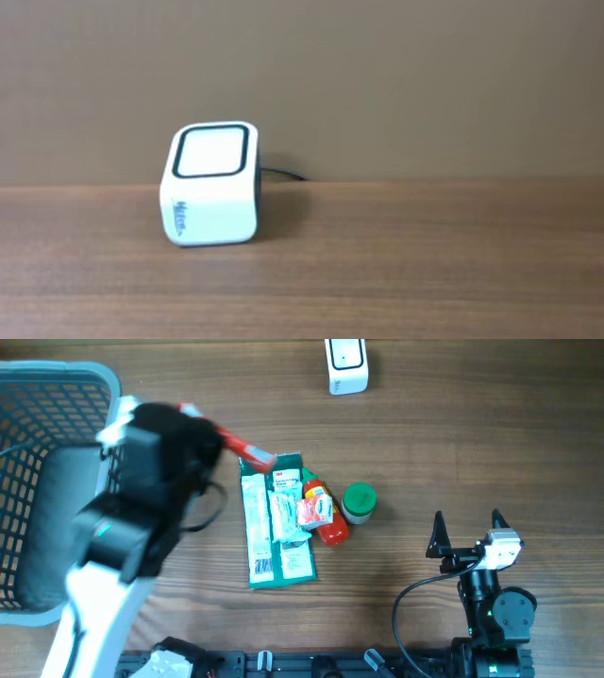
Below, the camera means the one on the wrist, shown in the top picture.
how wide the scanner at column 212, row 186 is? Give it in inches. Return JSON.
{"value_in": 3.7}
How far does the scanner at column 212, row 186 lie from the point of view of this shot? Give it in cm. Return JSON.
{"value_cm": 49.6}
